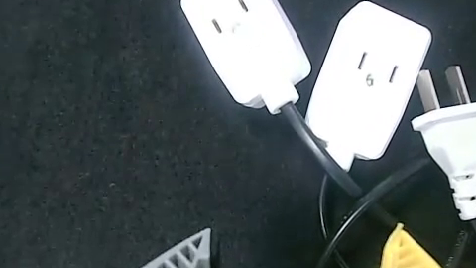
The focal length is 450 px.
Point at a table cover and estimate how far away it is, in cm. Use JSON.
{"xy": [52, 90], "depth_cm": 17.5}
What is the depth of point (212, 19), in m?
0.16
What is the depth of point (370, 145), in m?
0.15
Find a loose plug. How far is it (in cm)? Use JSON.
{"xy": [454, 135], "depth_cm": 14.9}
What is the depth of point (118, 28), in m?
0.18
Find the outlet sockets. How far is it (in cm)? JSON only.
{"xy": [242, 32], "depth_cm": 15.7}
